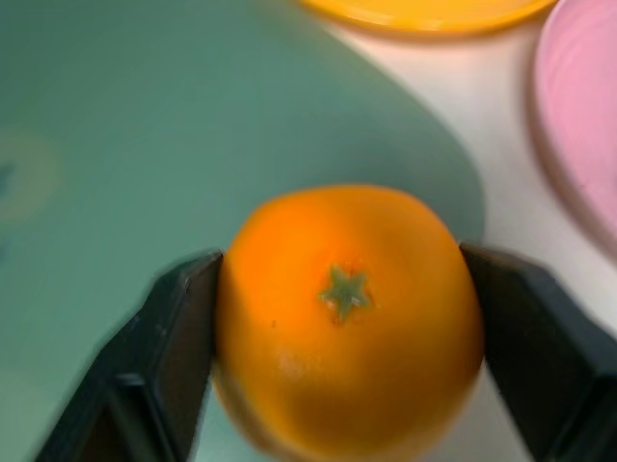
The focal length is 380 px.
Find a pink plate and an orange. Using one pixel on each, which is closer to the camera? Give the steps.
Pink plate: pixel (575, 71), depth ~ 17.5 cm
Orange: pixel (350, 342), depth ~ 7.2 cm
Depths: 7.2 < 17.5
Closer to the camera: orange
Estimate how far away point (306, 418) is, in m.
0.07
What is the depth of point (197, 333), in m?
0.07
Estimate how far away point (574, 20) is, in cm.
18.0
